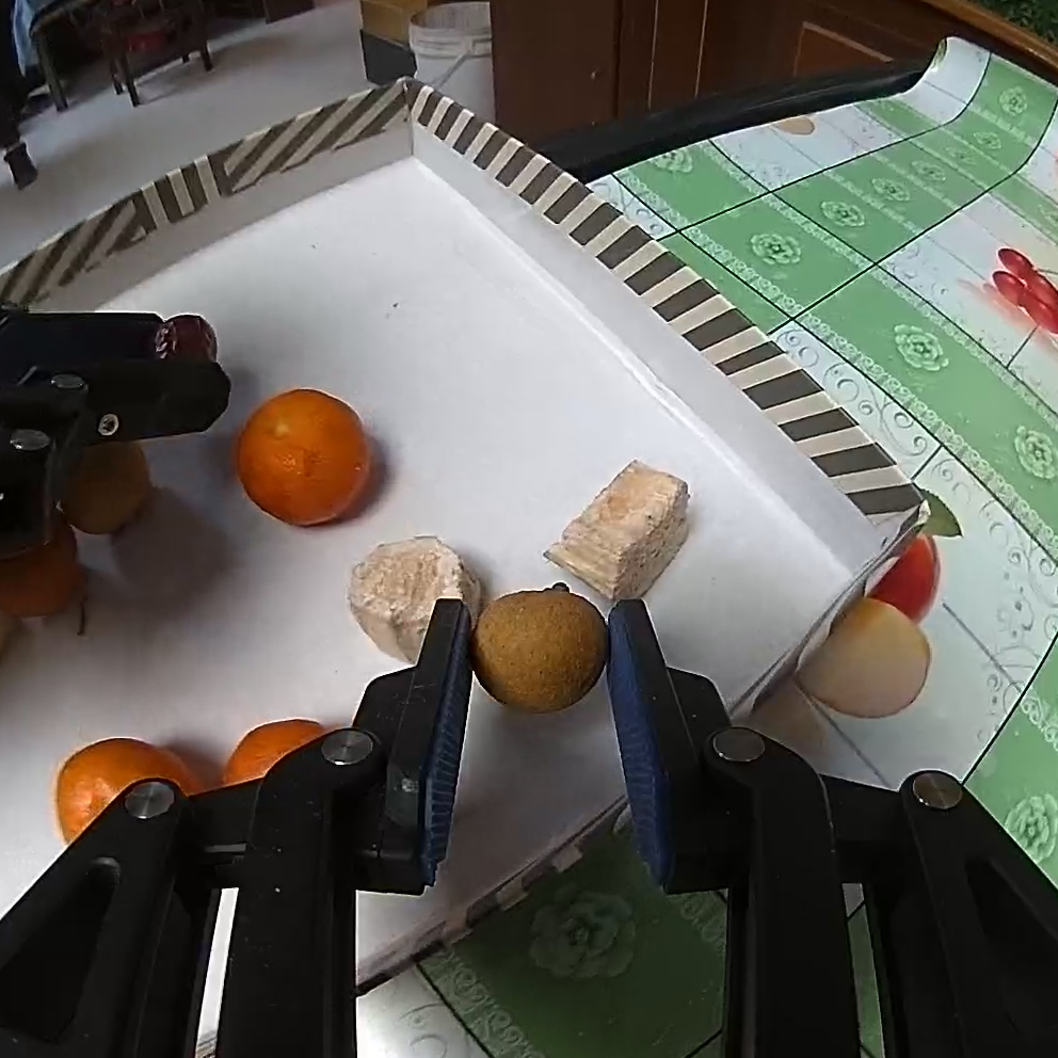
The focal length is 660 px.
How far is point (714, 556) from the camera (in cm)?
15.5
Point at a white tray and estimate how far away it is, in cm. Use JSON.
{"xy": [469, 358], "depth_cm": 18.7}
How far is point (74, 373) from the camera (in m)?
0.114
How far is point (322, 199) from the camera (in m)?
0.226
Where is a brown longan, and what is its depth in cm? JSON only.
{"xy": [539, 651], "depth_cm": 10.7}
